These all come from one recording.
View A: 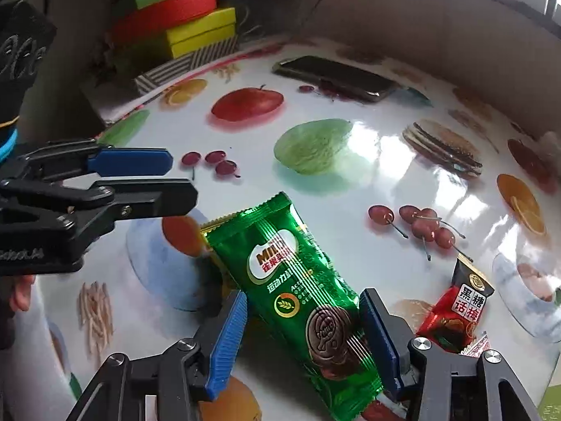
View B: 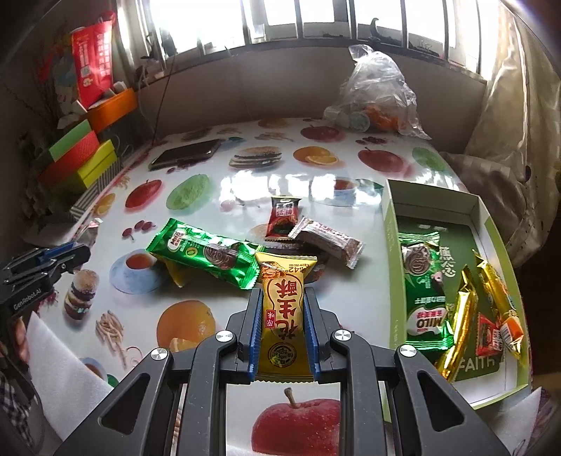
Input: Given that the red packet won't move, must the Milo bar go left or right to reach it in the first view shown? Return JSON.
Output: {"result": "right"}
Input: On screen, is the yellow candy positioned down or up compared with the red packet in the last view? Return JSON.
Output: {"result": "down"}
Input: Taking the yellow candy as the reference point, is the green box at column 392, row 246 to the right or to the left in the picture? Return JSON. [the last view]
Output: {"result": "right"}
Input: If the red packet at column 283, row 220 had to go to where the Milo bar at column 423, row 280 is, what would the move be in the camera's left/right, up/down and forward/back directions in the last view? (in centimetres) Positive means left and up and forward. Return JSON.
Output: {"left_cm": -12.4, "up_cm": -5.7, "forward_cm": -8.1}
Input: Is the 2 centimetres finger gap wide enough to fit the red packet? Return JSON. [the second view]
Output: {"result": false}
